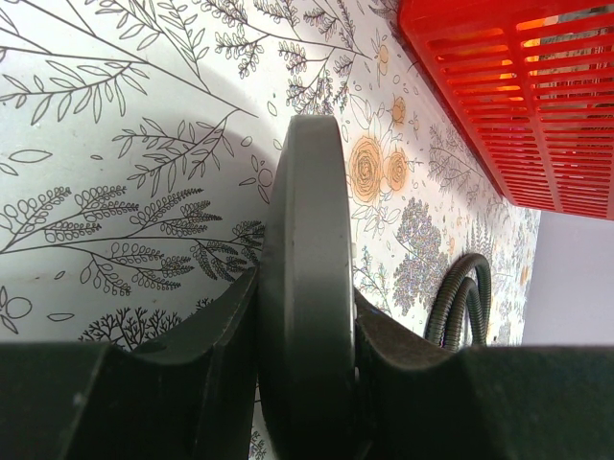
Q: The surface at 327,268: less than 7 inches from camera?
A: yes
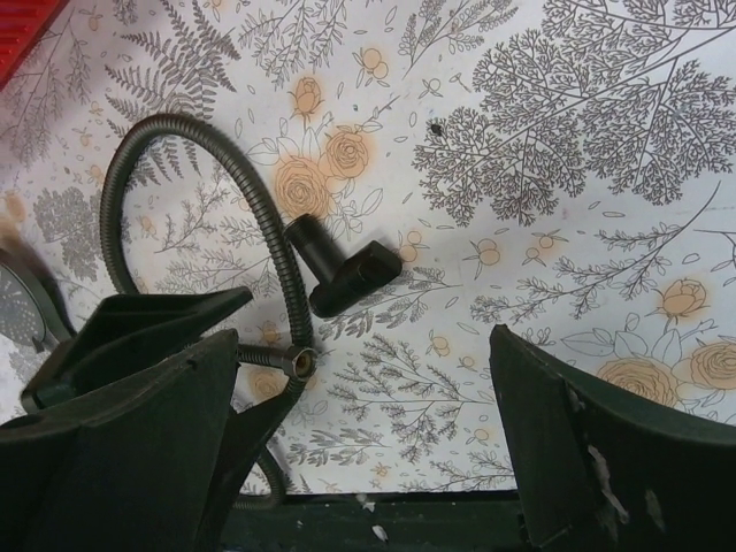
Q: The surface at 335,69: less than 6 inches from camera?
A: no
